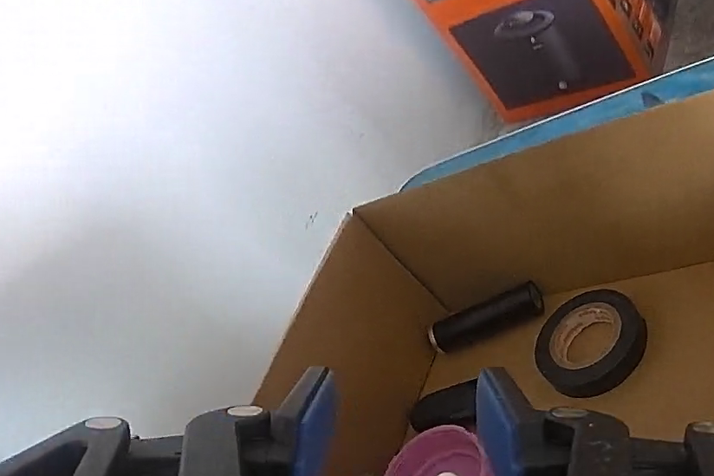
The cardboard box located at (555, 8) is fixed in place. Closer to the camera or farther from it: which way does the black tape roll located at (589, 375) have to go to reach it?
Farther

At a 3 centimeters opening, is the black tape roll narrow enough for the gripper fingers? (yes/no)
No

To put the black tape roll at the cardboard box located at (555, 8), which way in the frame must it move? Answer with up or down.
Up

